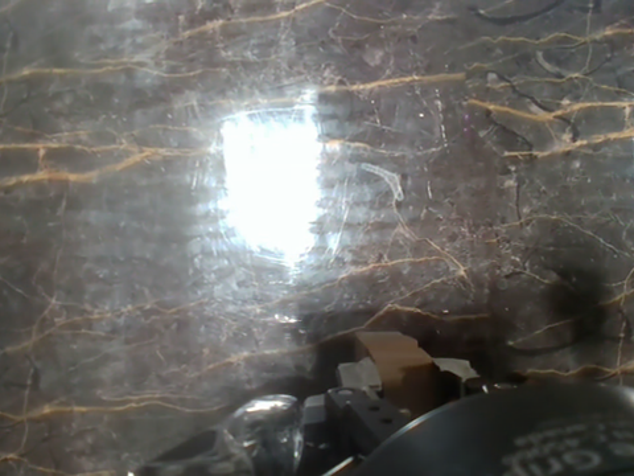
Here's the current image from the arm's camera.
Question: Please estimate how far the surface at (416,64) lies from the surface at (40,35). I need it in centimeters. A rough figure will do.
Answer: Around 17 centimeters.

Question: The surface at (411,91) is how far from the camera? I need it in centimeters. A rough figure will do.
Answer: I'd estimate 27 centimeters.

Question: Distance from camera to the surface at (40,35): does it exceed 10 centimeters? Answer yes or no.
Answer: Yes

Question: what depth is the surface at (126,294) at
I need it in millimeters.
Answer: It's about 258 millimeters away.

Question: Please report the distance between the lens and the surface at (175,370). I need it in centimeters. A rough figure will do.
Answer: Approximately 26 centimeters.

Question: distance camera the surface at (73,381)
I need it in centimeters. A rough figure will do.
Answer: 26 centimeters, roughly.

